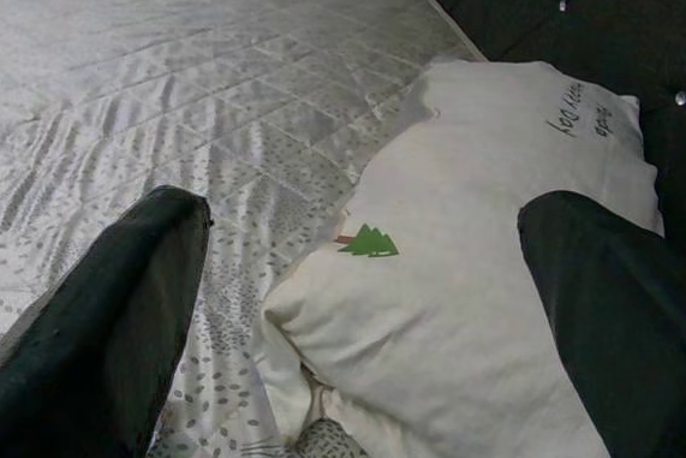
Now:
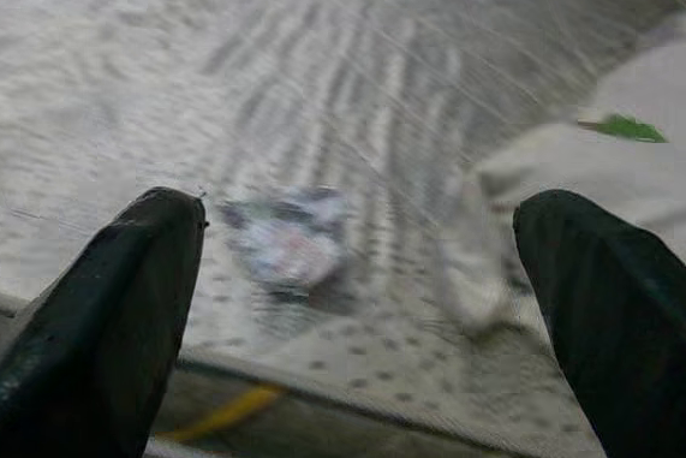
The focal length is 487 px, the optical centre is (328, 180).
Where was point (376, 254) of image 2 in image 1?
[201, 389]
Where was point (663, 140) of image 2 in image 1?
[397, 251]
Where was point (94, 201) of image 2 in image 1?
out of view
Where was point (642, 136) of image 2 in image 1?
[381, 250]
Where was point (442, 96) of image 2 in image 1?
[249, 187]
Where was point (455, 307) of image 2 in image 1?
[275, 422]
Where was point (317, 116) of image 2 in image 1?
hidden
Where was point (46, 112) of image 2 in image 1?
out of view
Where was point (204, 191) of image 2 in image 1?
hidden
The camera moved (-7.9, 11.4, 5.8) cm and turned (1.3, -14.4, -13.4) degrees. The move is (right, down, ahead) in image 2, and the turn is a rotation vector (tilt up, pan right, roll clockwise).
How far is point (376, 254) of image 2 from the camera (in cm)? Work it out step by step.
In image 1: (201, 389)
Lens distortion: small
With the camera's turn undone = (201, 389) rotated by (-1.3, 14.4, 13.4) degrees = (280, 373)
Disparity in y = 373 - 254 = 119 px
Pixels from centre = 373 - 180 = 193 px
Depth = (focal length * move down - pixels from centre * move ahead) / disparity = (487 * 11.4 - 193 * 5.8) / 119 = (5551.8 - 1119.4) / 119 = 4432.4 / 119 = 37.2 cm
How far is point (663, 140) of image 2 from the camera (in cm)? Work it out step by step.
In image 1: (397, 251)
Lens distortion: small
With the camera's turn undone = (397, 251) rotated by (-1.3, 14.4, 13.4) degrees = (507, 297)
Disparity in y = 297 - 140 = 157 px
Pixels from centre = 297 - 180 = 117 px
Depth = (focal length * move down - pixels from centre * move ahead) / disparity = (487 * 11.4 - 117 * 5.8) / 157 = (5551.8 - 678.6) / 157 = 4873.2 / 157 = 31.0 cm
